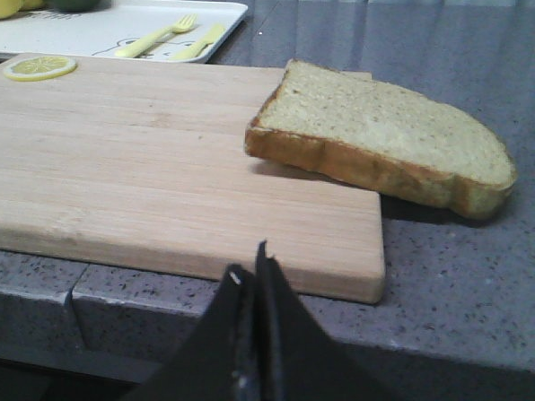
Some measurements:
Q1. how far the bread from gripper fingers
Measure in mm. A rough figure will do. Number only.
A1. 152

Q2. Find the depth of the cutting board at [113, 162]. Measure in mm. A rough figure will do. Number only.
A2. 256

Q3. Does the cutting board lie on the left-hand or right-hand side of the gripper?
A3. left

